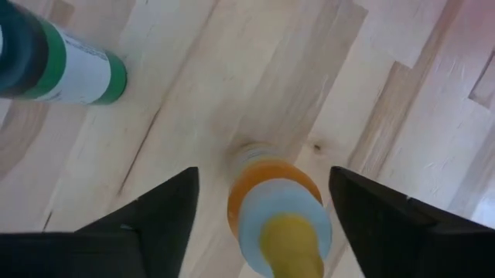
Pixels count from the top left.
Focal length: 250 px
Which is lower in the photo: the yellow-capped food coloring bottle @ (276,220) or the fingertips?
the yellow-capped food coloring bottle @ (276,220)
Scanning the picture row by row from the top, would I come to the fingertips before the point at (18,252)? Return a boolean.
true
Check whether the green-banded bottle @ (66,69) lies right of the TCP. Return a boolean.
false
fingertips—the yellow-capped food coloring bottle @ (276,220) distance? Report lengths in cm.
4.1 centimeters
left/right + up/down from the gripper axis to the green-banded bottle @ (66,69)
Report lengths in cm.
8.1 centimeters left, 4.7 centimeters up
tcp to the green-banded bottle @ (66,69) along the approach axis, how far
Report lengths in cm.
0.6 centimeters
